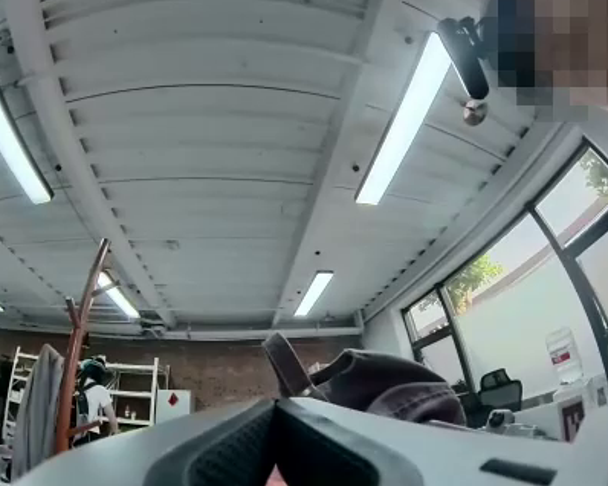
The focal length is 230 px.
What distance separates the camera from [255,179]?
1830mm

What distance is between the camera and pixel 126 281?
8.244 feet

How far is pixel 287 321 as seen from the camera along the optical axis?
4.080 meters

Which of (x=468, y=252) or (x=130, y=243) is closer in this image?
(x=130, y=243)

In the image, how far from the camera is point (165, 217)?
6.337ft

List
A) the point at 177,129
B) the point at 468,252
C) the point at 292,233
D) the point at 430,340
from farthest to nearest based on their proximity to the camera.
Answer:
the point at 430,340, the point at 468,252, the point at 292,233, the point at 177,129

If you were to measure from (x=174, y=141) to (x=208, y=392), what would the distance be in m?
3.634

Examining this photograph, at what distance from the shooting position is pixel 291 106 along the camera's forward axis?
4.753ft

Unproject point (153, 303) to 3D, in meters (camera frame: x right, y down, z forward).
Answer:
(-2.134, 0.796, 2.781)

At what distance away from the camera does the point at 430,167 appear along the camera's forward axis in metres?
1.953

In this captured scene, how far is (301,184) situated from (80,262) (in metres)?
2.743

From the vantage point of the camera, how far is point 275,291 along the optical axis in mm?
3267

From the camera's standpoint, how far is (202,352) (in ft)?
11.377

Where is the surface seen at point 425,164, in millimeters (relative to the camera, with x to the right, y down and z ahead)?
(1046, -702, 1925)

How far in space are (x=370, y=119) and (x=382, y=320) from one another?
3.311 metres

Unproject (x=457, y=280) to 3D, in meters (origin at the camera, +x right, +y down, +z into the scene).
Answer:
(2.169, 0.448, 2.967)

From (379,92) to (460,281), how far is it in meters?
2.677

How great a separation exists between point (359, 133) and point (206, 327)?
3721mm

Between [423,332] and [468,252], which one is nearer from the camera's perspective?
[468,252]

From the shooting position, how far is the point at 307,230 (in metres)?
2.080

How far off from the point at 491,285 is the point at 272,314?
3301 mm

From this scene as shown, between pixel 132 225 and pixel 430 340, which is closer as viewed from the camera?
pixel 132 225

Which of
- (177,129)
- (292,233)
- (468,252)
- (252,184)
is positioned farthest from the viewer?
(468,252)
